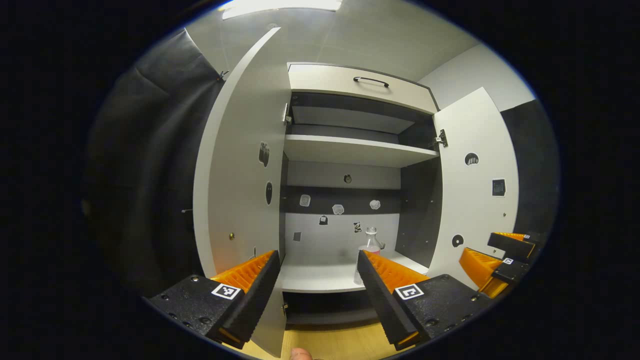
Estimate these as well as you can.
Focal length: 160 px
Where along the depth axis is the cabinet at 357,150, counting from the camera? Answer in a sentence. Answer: The estimated depth of the cabinet at 357,150 from the camera is 44.9 centimeters.
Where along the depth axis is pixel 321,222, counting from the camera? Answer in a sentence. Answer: The estimated depth of pixel 321,222 from the camera is 64.5 centimeters.
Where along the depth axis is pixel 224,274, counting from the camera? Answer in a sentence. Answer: The estimated depth of pixel 224,274 from the camera is 8.4 centimeters.
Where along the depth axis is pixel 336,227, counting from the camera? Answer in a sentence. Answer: The estimated depth of pixel 336,227 from the camera is 64.5 centimeters.
